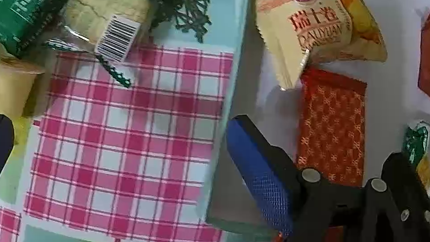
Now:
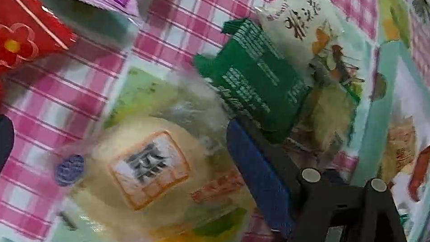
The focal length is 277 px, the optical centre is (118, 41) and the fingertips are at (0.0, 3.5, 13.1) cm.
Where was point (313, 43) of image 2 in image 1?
out of view
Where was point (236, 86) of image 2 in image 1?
out of view
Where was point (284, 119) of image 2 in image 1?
[14, 26]
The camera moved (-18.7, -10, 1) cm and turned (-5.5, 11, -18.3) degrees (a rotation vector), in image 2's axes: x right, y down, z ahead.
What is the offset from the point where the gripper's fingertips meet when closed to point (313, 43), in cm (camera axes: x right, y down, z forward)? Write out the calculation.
In image 1: out of view, so can't triangulate
Depth ≈ 16.3 cm
Right of the camera ≈ 13.9 cm
Down from the camera ≈ 0.2 cm
Offset = (right, down, depth) - fingertips = (13.9, 0.2, 16.3) - (0.0, 3.5, 13.1) = (13.9, -3.3, 3.2) cm
If I closed now, would that point be between the fingertips? no
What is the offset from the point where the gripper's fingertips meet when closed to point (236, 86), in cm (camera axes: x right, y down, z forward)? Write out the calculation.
In image 1: out of view, so can't triangulate
Depth ≈ 14.0 cm
Right of the camera ≈ 6.4 cm
Down from the camera ≈ 2.5 cm
Offset = (right, down, depth) - fingertips = (6.4, 2.5, 14.0) - (0.0, 3.5, 13.1) = (6.4, -1.0, 0.9) cm
If I closed now, would that point be between the fingertips? no
